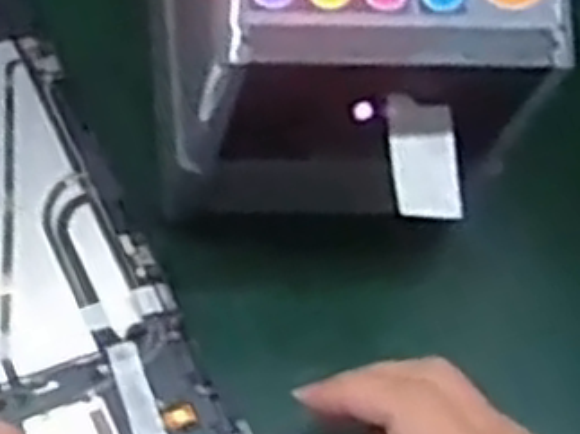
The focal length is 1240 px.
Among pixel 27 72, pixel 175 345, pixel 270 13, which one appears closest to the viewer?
pixel 270 13

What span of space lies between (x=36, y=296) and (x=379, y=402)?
123mm

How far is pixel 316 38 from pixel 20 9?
158mm

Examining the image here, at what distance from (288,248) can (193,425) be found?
101 mm

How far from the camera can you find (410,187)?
39.5cm

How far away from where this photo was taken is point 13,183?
0.44 meters

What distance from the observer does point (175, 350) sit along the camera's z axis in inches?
16.36

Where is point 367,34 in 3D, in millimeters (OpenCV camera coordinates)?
(22, -53, 373)

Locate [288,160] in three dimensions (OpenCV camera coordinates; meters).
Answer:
(-0.001, -0.019, 0.432)

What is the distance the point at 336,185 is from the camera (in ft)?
1.40

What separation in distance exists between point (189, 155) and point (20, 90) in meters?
0.08

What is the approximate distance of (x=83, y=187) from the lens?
1.446 feet

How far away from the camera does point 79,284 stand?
1.386 ft

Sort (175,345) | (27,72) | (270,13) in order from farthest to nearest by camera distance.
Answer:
(27,72) > (175,345) > (270,13)

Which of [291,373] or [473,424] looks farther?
[291,373]

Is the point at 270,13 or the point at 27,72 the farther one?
the point at 27,72

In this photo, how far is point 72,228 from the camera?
1.422 feet

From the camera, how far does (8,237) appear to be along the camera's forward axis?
426 millimetres

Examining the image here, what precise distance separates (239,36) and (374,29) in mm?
40

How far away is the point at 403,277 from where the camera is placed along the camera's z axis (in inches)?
19.64

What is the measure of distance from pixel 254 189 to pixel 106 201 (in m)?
0.05

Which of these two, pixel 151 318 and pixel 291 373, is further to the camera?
pixel 291 373

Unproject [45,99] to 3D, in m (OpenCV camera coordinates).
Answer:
(-0.091, -0.044, 0.457)
